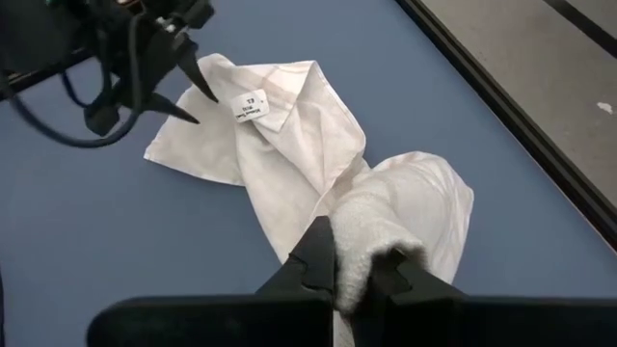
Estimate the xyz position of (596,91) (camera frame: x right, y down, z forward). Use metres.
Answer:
(1.189, -0.347, 1.280)

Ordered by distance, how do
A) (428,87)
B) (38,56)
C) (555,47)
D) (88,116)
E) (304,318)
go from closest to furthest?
(304,318), (38,56), (88,116), (428,87), (555,47)

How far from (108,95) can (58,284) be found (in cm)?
29.2

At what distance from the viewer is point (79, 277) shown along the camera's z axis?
429mm

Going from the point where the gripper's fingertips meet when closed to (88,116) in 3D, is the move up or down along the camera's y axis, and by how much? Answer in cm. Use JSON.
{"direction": "up", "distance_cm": 8.1}

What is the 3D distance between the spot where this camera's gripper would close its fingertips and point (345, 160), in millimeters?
299

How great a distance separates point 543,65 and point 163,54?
63.96 inches

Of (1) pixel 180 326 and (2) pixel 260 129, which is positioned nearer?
(1) pixel 180 326

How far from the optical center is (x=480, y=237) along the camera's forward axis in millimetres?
369

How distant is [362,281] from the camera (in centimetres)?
7.3

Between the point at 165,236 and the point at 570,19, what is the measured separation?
1.889 meters

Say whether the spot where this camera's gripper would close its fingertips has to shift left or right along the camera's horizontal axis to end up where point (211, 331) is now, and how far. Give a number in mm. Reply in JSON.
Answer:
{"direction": "left", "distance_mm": 22}

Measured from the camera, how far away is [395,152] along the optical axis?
0.425 metres

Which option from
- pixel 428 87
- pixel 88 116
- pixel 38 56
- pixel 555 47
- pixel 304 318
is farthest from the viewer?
pixel 555 47

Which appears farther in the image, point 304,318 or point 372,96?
point 372,96

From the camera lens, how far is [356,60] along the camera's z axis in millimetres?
488

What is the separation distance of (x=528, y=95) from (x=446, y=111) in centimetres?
117.7

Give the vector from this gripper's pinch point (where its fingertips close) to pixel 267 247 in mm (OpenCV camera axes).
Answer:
(-62, 74, 295)

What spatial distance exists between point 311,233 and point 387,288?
1.24 inches

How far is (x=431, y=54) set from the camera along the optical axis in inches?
18.53

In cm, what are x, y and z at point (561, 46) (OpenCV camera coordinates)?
(113.1, -57.3, 138.2)

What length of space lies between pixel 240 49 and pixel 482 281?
49.2cm

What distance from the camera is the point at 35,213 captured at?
18.76 inches

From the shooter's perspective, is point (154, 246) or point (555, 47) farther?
point (555, 47)

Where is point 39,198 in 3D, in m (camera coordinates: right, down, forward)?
(-0.420, 0.036, 0.486)

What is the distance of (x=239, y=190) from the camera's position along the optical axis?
43.9cm

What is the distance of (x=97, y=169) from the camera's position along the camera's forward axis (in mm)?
488
